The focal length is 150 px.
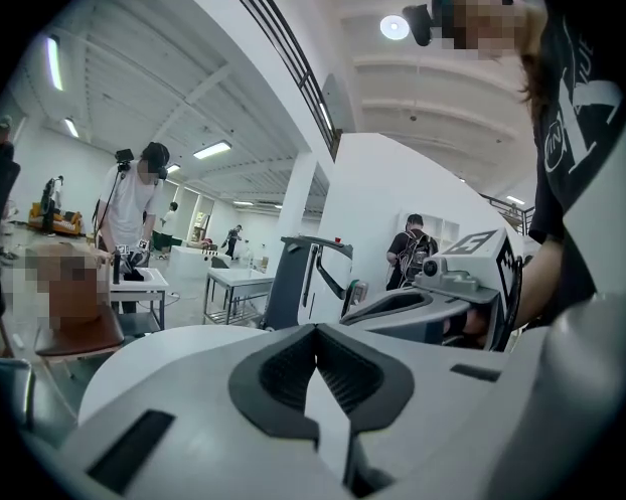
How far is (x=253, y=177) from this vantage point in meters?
3.850

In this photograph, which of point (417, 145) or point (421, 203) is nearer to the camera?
point (421, 203)

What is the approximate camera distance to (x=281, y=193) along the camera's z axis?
468.8cm

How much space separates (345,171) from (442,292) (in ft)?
10.257

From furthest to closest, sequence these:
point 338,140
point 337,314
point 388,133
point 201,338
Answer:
point 388,133
point 338,140
point 337,314
point 201,338

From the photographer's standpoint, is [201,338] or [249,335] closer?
[201,338]

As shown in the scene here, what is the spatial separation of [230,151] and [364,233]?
125.73 inches

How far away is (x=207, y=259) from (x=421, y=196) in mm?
4683

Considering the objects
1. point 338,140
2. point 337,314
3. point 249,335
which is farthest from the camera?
point 338,140

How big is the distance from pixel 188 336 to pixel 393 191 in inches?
117.83

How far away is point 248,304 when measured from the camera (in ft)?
7.451

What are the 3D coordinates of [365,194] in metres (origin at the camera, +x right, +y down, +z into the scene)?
(0.950, -0.996, 2.569)

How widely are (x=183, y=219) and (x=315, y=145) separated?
17.509ft

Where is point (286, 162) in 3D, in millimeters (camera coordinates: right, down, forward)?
(-527, -1739, 2751)

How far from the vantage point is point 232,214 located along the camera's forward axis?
533.3 cm

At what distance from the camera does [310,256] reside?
1337mm

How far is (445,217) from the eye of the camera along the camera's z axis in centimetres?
204.0

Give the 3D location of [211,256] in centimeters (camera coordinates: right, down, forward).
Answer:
(-250.3, 15.2, 336.9)

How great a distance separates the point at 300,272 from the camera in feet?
4.415

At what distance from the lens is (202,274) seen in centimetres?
317.7

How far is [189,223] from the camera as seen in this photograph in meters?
4.727

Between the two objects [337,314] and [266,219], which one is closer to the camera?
[337,314]

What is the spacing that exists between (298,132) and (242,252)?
15.907 feet
